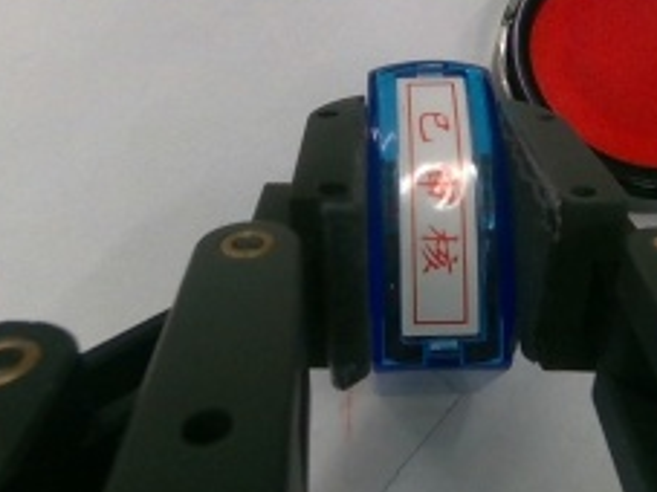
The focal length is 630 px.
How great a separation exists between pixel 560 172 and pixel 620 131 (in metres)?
0.06

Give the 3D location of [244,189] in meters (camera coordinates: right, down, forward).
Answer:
(-0.019, -0.013, 0.149)

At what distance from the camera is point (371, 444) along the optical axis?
0.13 metres

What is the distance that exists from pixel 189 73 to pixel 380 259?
88 mm

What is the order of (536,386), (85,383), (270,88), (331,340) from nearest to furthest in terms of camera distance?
(85,383), (331,340), (536,386), (270,88)

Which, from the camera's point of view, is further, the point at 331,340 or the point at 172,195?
the point at 172,195

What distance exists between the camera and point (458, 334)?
9.5cm

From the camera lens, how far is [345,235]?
8.6cm

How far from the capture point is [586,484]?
125 millimetres

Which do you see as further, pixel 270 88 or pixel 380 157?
pixel 270 88

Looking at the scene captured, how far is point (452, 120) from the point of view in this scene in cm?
9.9

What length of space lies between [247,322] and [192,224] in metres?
0.09

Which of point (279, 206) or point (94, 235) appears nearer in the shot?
point (279, 206)

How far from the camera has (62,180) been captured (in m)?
0.15

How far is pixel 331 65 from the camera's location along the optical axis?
0.512ft

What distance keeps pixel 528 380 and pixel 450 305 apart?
4.8 centimetres

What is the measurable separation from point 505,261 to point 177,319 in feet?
0.17

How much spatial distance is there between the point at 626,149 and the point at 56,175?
0.13m

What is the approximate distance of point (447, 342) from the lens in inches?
3.76

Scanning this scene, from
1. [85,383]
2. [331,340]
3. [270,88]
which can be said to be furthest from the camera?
[270,88]

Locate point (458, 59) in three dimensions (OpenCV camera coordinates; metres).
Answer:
(0.033, -0.047, 0.153)

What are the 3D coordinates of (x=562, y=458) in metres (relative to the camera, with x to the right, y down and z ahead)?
(0.048, 0.044, 0.127)

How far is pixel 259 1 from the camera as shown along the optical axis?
0.535ft
